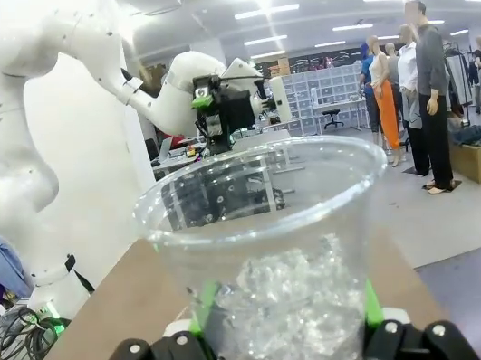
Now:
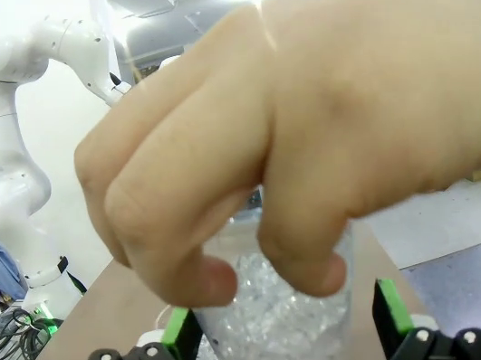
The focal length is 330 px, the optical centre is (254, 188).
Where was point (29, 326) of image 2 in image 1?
[35, 325]
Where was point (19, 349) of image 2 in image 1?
[24, 349]
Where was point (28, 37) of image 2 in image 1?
[38, 30]
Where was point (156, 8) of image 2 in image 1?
[162, 6]
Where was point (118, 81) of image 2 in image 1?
[129, 77]
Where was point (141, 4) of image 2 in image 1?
[148, 2]
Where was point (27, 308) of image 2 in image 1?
[33, 307]
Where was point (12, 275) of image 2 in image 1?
[16, 272]
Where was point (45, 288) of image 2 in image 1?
[52, 286]
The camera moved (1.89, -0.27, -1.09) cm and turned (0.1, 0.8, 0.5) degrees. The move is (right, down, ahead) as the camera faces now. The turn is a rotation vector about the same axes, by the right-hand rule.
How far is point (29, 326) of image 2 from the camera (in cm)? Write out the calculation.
In image 1: (35, 325)
Lens distortion: too large to triangulate
Estimated depth ≈ 61.3 cm
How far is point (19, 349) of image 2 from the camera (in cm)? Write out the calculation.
In image 1: (24, 349)
Lens distortion: too large to triangulate
Estimated depth ≈ 57.8 cm
